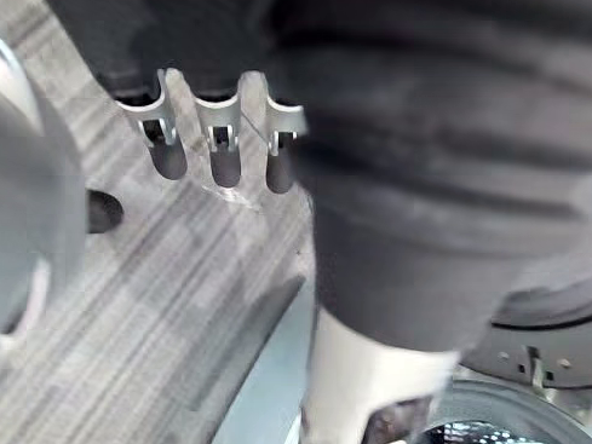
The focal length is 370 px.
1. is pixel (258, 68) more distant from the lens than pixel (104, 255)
Nope.
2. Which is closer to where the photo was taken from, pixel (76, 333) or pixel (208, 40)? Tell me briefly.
The nearer one is pixel (208, 40).
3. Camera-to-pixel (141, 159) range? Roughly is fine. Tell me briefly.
Pixel (141, 159) sits about 23 inches away.
